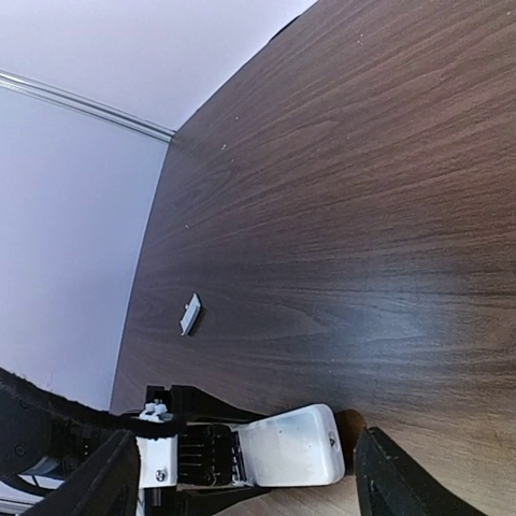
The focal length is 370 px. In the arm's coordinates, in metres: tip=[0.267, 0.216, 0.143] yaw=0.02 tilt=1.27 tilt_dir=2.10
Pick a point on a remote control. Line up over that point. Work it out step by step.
Remote control: at (191, 314)
Where the gripper would land: (462, 431)
Gap right in the picture: about -0.309 m
Gap up in the picture: about 0.185 m
Picture right, in the arm's axes = (cos(yaw), sin(yaw)) = (cos(0.02), sin(0.02)) = (1.000, 0.020)
Picture up, in the arm's axes = (-sin(yaw), cos(yaw)) = (-0.020, 1.000)
Move = gap right * picture right + gap up * picture up = -0.309 * (1.000, 0.020) + 0.185 * (-0.020, 1.000) = (-0.313, 0.179) m
New position = tip + move = (0.267, 0.216) + (-0.313, 0.179) = (-0.046, 0.395) m
Length of the move = sqrt((-0.313)^2 + 0.179^2) = 0.361 m
Already lined up (within 0.02 m)? 0.361 >= 0.02, so no
